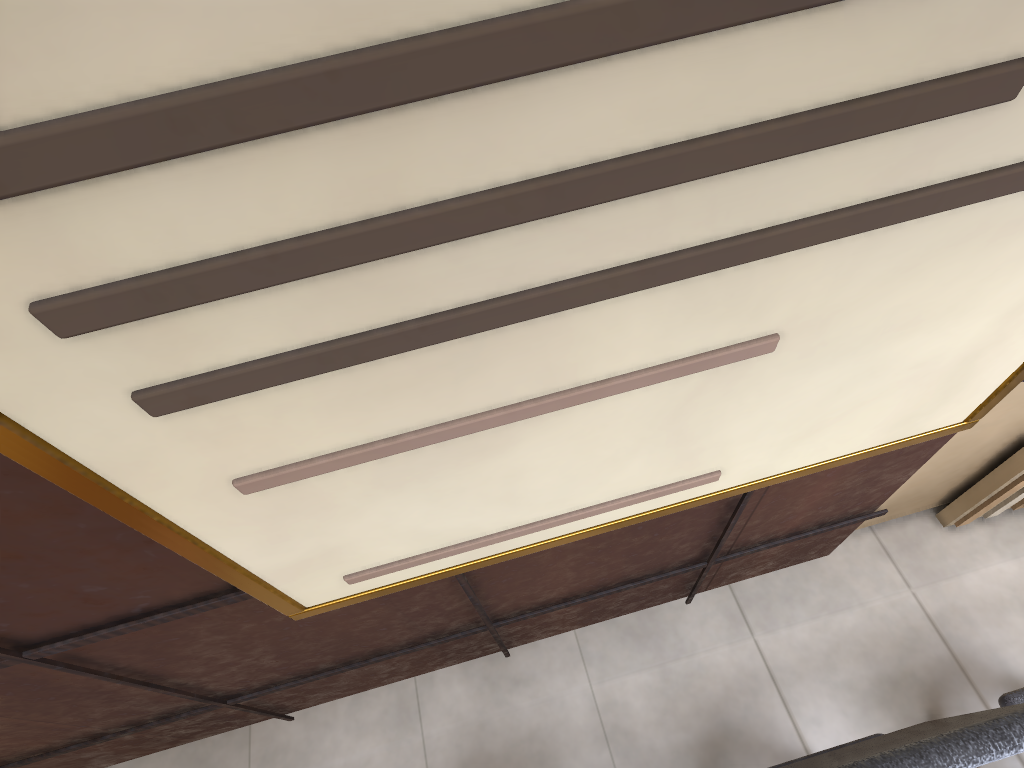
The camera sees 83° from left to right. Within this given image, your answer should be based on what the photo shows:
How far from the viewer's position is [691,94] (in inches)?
15.97

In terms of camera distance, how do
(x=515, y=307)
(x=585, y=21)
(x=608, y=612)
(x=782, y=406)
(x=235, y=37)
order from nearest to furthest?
(x=235, y=37) < (x=585, y=21) < (x=515, y=307) < (x=782, y=406) < (x=608, y=612)

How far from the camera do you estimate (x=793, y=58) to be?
0.403 meters

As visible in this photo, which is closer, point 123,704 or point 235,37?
point 235,37

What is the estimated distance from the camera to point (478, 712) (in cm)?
199.6

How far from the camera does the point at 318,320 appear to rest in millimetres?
487

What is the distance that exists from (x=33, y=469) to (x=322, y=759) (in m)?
1.871

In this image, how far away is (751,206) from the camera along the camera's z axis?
506mm

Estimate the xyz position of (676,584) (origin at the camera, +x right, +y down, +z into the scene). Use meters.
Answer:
(0.529, 0.645, 1.857)

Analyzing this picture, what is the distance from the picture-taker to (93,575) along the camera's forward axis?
34.98 inches

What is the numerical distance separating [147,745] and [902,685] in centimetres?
245.2

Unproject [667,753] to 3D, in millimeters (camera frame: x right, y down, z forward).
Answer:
(504, 1198, 1872)

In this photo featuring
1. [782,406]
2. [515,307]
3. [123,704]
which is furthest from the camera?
[123,704]

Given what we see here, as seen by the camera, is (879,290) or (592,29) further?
(879,290)

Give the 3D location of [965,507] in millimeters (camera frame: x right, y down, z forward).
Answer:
(1612, 439, 2053)

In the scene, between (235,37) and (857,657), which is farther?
(857,657)

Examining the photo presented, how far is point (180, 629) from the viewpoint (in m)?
1.143

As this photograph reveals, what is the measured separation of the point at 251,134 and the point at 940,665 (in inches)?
98.27

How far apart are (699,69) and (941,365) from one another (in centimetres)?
71.9

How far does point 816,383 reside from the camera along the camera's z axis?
807mm

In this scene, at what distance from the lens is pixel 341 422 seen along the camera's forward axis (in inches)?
23.95

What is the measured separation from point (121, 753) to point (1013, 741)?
2.295 metres

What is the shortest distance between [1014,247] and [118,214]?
2.874 feet
